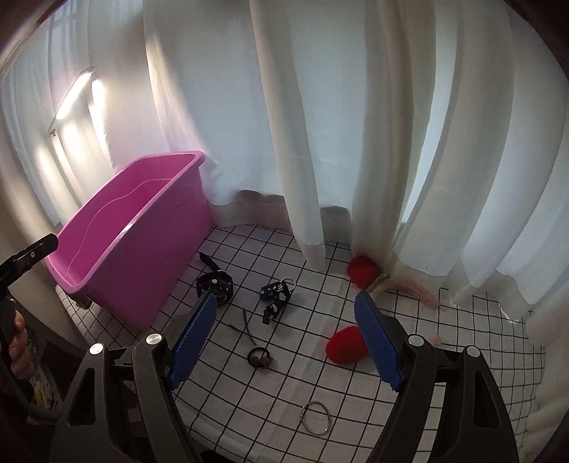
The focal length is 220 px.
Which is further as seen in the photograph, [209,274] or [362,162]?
[209,274]

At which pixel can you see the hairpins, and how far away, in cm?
[245,326], 34.3 cm

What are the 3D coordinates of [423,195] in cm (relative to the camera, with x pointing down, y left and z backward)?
(-6.3, -18.1, -24.3)

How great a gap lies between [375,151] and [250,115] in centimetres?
22.6

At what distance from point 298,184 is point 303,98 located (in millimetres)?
135

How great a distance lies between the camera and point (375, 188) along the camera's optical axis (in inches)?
11.37

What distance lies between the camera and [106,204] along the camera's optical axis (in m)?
0.381

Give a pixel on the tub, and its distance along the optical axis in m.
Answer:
[142, 256], 0.295 m

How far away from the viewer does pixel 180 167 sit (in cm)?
42.8

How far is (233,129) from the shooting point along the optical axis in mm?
360

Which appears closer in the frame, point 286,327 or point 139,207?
point 286,327

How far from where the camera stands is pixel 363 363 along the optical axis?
0.946 feet

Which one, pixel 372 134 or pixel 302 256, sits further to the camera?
pixel 302 256

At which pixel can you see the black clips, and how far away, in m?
(274, 292), 0.363 m

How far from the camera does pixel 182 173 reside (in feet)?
1.096

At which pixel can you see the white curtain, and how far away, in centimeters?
[320,125], 30.0 centimeters

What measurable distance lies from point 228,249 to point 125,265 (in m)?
0.234

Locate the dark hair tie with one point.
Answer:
(258, 360)

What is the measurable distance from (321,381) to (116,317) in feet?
1.400

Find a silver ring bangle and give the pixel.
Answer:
[317,417]

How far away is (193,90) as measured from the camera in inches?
11.15

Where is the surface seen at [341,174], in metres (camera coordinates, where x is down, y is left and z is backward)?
(-0.117, -0.095, -0.350)

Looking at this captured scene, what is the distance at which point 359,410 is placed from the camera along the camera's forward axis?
23.7 centimetres
